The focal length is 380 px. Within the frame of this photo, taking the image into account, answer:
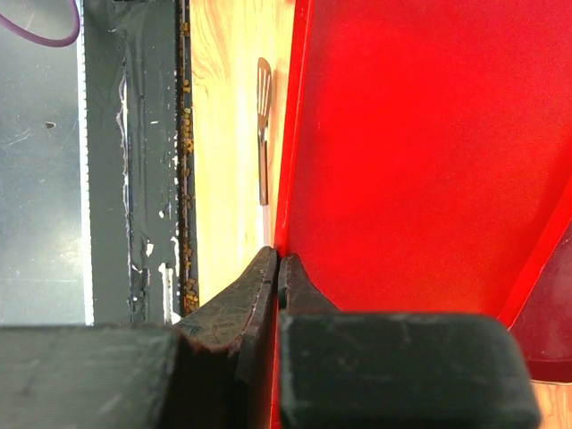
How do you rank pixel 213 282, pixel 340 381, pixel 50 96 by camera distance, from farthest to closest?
pixel 50 96 > pixel 213 282 > pixel 340 381

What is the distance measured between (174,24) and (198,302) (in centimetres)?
31.4

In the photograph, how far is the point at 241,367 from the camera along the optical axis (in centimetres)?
6.2

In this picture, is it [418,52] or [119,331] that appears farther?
[418,52]

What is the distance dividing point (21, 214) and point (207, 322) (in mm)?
519

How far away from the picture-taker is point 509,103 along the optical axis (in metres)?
0.151

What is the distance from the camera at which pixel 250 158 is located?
413 mm

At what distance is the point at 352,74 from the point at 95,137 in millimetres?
420

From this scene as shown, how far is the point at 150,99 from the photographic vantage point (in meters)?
0.436

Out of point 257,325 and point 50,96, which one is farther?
point 50,96

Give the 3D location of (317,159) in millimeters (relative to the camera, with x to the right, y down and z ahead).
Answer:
(11, -18, 127)

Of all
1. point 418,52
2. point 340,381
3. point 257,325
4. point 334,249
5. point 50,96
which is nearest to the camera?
point 340,381

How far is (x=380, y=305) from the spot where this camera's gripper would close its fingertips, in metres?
0.057

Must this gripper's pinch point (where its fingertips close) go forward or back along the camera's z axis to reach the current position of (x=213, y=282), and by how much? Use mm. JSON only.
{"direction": "forward", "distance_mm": 284}

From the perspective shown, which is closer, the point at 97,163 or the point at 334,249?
the point at 334,249

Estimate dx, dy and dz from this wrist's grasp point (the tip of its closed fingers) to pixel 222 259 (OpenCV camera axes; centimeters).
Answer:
(-6.7, 3.3, 27.9)

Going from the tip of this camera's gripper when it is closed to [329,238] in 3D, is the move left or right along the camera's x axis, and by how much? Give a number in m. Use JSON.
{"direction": "right", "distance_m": 0.019}

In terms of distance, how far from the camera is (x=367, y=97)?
12.4 cm

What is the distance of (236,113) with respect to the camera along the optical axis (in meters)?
0.414

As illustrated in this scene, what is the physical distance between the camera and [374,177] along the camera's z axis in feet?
0.458

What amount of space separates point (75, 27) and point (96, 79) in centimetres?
6.7

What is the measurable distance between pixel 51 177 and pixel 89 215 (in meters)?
0.071

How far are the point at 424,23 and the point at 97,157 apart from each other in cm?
42.9

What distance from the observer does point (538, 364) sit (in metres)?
0.349

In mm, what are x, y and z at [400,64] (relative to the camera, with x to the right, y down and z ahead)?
(38, -49, 124)

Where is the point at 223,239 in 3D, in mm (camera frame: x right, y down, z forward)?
(-68, 27, 427)

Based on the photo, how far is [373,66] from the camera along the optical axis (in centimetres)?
12.0
